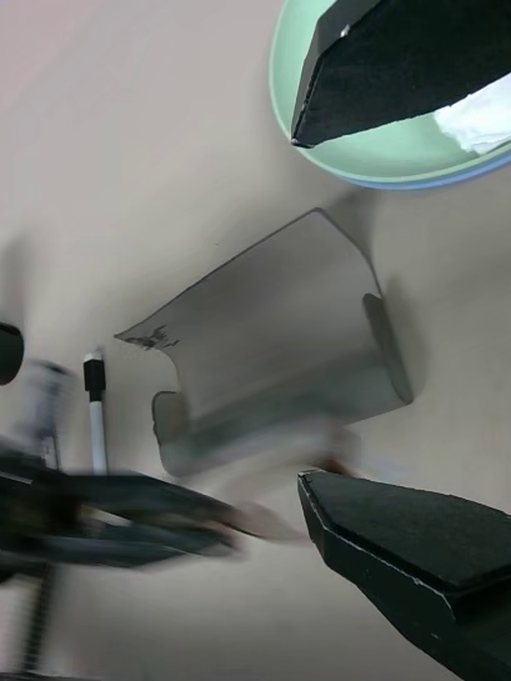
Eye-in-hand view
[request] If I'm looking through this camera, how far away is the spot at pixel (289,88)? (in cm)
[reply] 29.1
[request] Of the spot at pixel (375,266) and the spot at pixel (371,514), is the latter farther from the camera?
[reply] no
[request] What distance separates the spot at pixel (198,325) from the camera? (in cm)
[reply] 32.5
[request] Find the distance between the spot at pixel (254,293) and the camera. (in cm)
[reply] 30.0
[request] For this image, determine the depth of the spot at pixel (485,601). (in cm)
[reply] 5.7
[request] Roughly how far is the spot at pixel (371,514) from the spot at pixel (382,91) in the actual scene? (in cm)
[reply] 7.1
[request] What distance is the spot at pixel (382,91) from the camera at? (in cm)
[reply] 8.6
